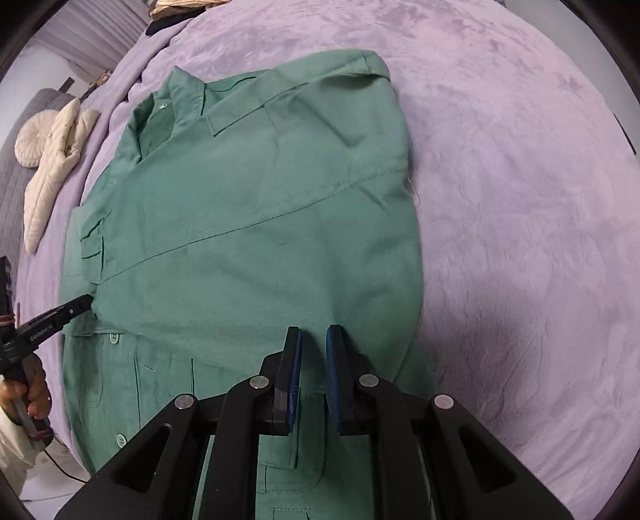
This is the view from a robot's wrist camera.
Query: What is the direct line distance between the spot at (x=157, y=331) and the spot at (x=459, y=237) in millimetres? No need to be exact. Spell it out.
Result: two hundred three millimetres
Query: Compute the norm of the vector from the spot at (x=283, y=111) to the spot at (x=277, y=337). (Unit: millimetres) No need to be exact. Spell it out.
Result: one hundred forty-three millimetres
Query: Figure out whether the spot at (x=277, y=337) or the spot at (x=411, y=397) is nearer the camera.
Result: the spot at (x=411, y=397)
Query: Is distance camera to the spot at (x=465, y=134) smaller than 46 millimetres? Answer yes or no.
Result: no
